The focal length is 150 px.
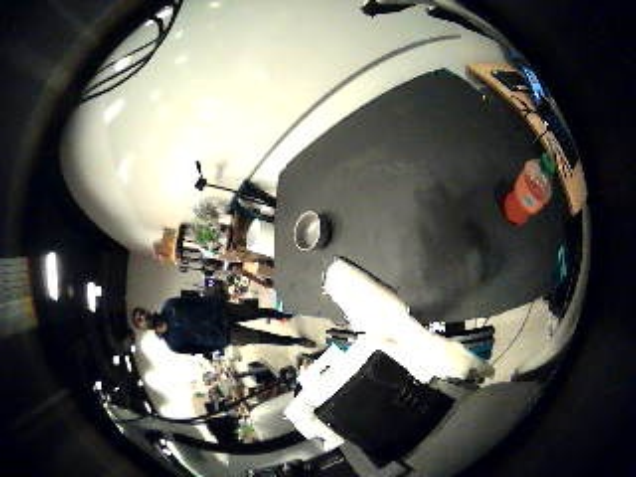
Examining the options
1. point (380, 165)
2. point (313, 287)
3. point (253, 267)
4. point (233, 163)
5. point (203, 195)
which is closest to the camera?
point (380, 165)

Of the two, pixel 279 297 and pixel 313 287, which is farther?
pixel 279 297

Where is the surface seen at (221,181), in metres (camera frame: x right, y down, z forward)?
(-0.797, -0.461, 1.126)

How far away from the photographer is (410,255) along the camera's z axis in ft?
1.173

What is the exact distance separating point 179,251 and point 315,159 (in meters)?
2.285

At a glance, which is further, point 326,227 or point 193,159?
point 193,159

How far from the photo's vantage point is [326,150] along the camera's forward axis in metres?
0.717

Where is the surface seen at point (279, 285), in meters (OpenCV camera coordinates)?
(-0.185, 0.255, 0.751)

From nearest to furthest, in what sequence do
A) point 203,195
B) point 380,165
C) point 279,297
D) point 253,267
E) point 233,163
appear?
point 380,165, point 279,297, point 233,163, point 203,195, point 253,267

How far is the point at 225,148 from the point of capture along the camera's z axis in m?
0.831

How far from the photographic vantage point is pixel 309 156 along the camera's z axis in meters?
0.824

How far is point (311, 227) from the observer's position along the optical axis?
647mm

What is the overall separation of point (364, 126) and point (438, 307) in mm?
722

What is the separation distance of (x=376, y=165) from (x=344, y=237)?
282 mm

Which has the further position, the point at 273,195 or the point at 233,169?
the point at 273,195

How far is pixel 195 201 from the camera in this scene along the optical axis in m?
1.322

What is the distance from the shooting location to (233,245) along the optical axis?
4.483 feet

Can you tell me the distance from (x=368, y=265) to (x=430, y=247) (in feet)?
0.601

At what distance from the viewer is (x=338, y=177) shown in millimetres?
611

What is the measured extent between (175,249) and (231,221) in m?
1.137

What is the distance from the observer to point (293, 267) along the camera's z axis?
0.700 metres

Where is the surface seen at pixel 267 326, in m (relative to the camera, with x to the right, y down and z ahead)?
(-0.873, 1.667, 2.448)

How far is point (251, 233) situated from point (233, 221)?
0.256 metres
